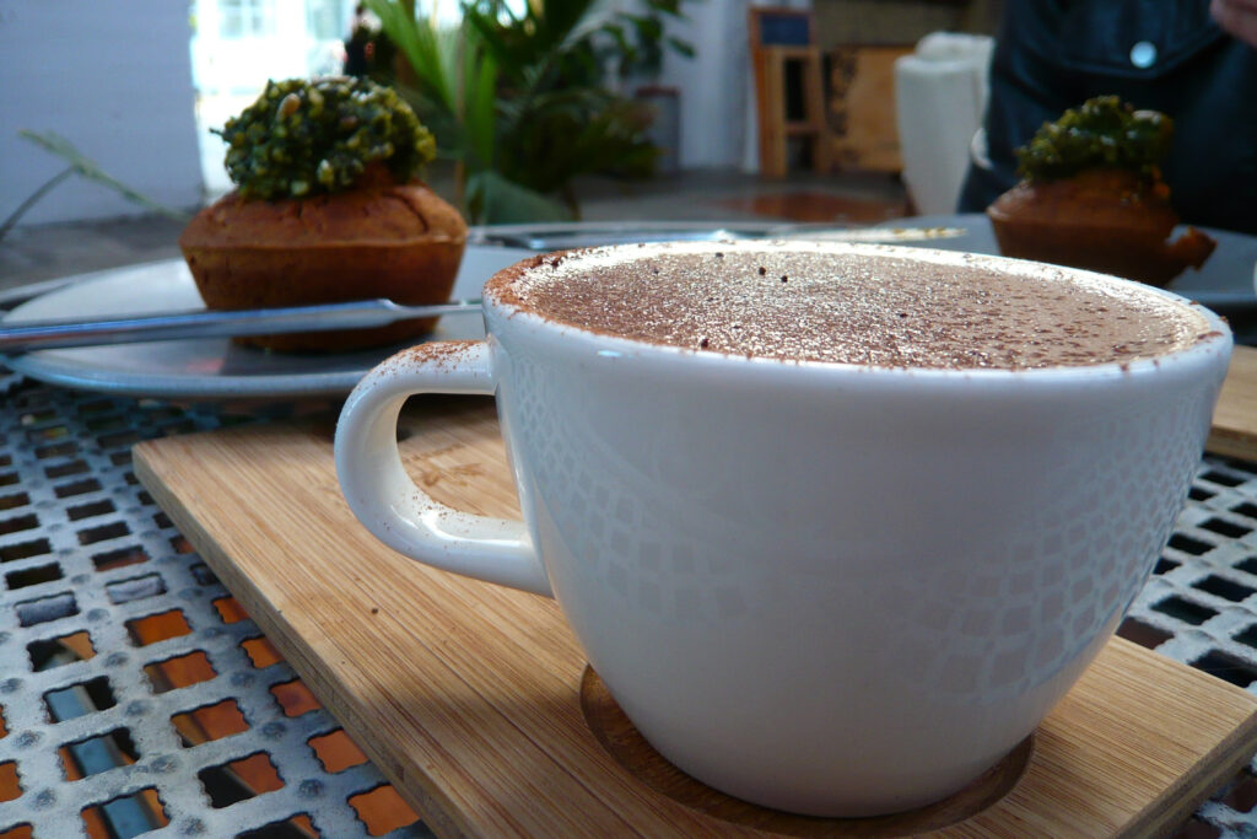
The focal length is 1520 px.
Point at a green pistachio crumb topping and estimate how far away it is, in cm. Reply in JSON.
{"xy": [323, 138], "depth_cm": 41.0}
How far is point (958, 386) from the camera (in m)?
0.17
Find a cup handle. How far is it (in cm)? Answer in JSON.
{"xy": [402, 493], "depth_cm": 23.5}
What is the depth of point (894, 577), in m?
0.18
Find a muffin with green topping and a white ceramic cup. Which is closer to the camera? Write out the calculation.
Muffin with green topping: pixel (327, 211), depth ≈ 41.1 cm
White ceramic cup: pixel (807, 538), depth ≈ 17.9 cm
Comparison: 17.9 < 41.1
Closer: white ceramic cup
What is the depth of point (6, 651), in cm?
24.3
